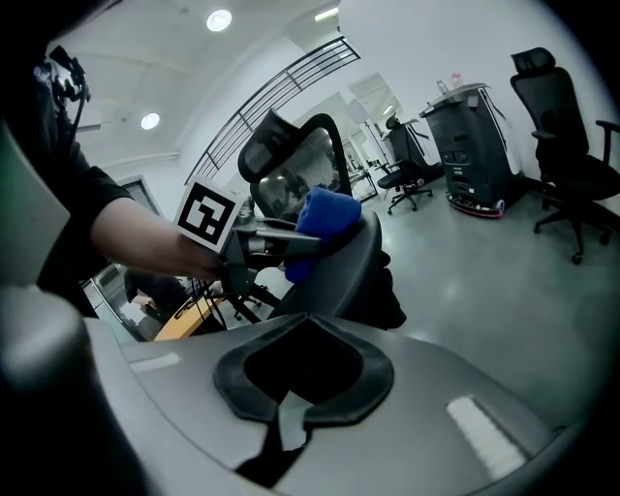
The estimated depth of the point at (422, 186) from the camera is 1.91 meters.
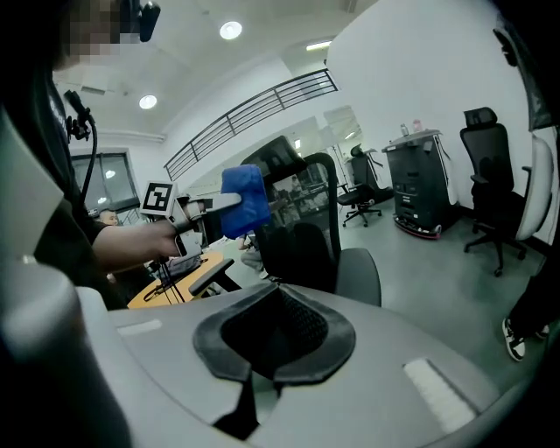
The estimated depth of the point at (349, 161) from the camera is 2.16 meters.
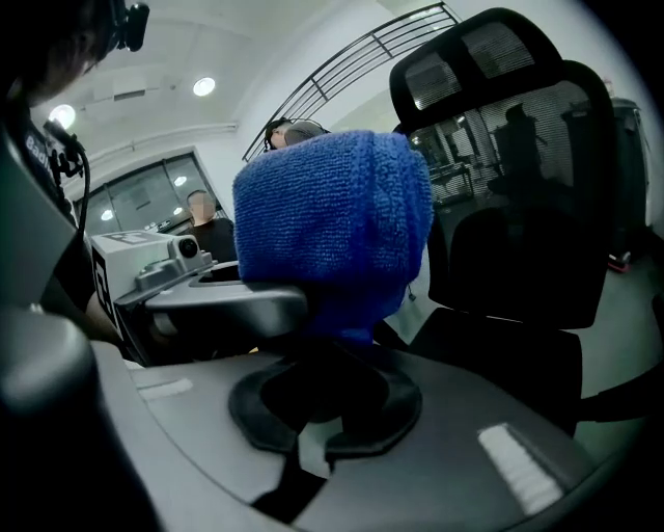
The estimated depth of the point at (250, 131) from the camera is 3.43 meters.
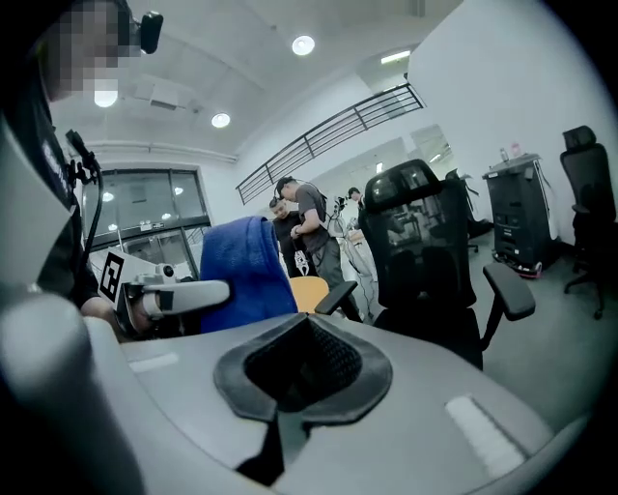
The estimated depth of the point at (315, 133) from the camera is 3.35 meters.
